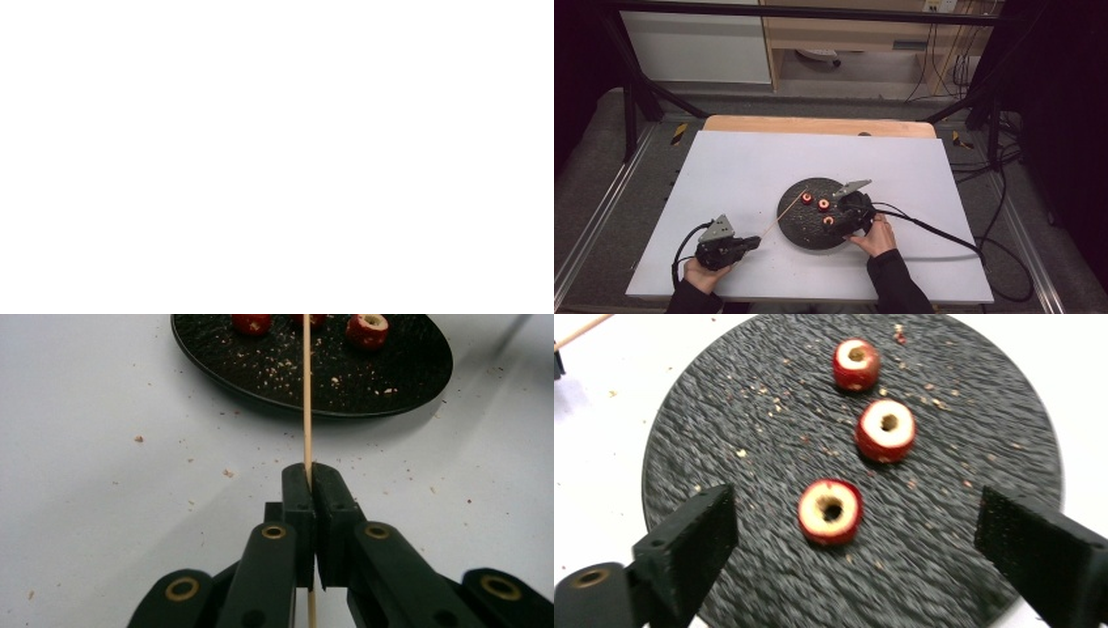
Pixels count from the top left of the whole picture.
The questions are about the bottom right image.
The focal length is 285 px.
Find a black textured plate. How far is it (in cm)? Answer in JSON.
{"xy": [717, 418], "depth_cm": 16.6}
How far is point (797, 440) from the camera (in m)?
0.16
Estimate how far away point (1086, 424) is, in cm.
16.5
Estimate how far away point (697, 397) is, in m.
0.17
